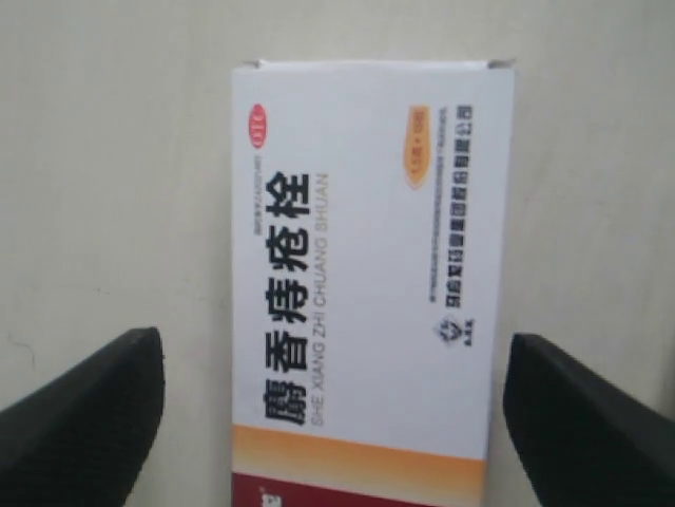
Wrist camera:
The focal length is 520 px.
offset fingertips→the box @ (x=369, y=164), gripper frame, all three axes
Right 0.5 centimeters, up 4.7 centimeters, forward 0.4 centimeters
